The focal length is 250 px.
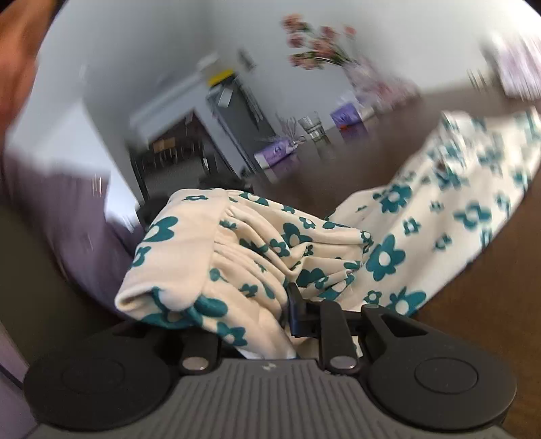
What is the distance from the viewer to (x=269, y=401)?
43 mm

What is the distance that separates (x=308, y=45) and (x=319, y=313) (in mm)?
1270

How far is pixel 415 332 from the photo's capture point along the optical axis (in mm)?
66

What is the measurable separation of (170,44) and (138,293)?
11.473 ft

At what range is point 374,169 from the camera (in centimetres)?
37.6

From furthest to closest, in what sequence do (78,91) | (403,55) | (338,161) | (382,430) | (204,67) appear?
(204,67) → (78,91) → (403,55) → (338,161) → (382,430)

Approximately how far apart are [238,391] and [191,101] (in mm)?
3944

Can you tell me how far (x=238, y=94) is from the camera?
2749mm

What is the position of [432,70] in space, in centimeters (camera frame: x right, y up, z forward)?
(58.6, 58.7, 63.7)

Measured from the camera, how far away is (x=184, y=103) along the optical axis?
128.12 inches

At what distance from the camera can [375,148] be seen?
0.469 meters

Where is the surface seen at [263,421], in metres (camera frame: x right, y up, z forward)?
(-0.002, -0.036, 0.037)

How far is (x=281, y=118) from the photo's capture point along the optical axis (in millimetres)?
2209

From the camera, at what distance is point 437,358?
0.159 feet

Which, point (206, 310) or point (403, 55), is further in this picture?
point (403, 55)

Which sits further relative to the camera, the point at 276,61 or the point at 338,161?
the point at 276,61

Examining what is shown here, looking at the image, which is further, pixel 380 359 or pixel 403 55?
pixel 403 55

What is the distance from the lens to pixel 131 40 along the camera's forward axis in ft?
6.223

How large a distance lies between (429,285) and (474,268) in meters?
0.035

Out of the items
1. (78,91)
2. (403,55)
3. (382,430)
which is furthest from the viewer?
(78,91)

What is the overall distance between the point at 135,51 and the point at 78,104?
974mm

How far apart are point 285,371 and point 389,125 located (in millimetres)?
685

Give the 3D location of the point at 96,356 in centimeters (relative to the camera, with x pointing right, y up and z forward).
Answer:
(-4.6, -3.3, 4.8)
